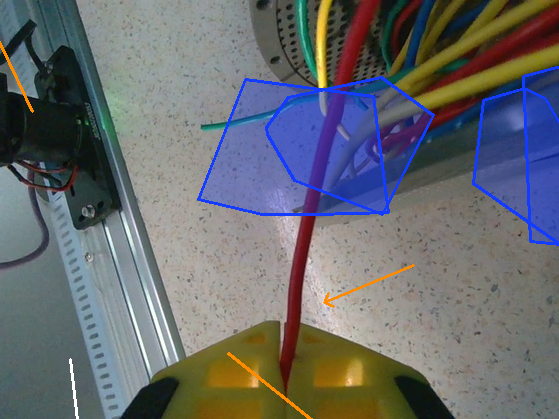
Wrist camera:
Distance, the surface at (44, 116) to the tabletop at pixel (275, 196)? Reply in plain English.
In the real scene, the surface at (44, 116) and the tabletop at pixel (275, 196) are separated by 238 millimetres, point to point.
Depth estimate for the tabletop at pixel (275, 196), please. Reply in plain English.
Judging by eye, the tabletop at pixel (275, 196) is 266 millimetres from the camera.
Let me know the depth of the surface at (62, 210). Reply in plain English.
The surface at (62, 210) is at a depth of 395 millimetres.
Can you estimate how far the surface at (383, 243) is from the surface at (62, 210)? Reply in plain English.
The distance from the surface at (62, 210) to the surface at (383, 243) is 364 millimetres.
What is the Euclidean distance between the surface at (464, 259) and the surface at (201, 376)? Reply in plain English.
Between the surface at (464, 259) and the surface at (201, 376), the distance is 190 millimetres.
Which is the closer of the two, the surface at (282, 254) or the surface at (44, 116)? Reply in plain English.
Comparing the surface at (282, 254) with the surface at (44, 116), the nearer to the camera is the surface at (282, 254).
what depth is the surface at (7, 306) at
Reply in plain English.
The image puts the surface at (7, 306) at a depth of 454 millimetres.
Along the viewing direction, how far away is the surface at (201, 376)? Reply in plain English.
Seen from the camera, the surface at (201, 376) lies at a depth of 65 millimetres.
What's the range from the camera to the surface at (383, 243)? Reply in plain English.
Looking through the camera, the surface at (383, 243) is about 229 millimetres away.
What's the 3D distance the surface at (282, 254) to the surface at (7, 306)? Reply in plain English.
The direct distance between the surface at (282, 254) and the surface at (7, 306) works out to 425 millimetres.
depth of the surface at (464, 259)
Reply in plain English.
From the viewpoint of this photo, the surface at (464, 259) is 206 millimetres away.
